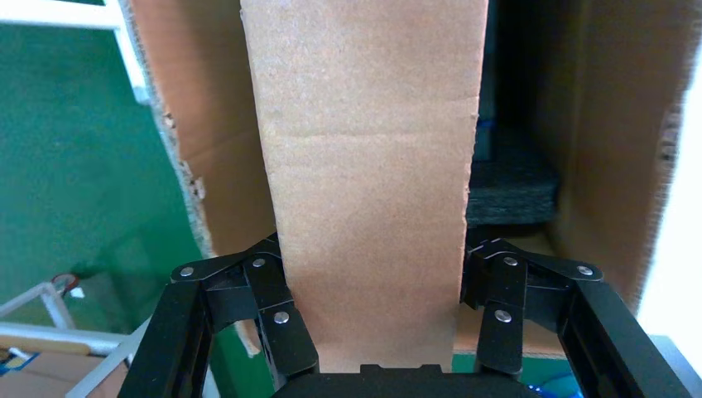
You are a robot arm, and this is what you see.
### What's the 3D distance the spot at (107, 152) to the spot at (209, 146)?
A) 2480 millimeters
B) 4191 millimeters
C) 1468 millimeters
C

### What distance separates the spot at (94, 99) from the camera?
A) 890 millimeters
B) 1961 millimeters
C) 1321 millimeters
C

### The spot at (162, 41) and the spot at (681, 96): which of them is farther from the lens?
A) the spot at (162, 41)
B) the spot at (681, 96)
A

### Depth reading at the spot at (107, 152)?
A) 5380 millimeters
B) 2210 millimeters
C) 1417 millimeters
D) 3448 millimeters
C

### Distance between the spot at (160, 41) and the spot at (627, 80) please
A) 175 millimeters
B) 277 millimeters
B

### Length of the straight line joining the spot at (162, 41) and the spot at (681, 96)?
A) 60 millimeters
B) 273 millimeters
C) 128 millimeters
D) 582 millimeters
B

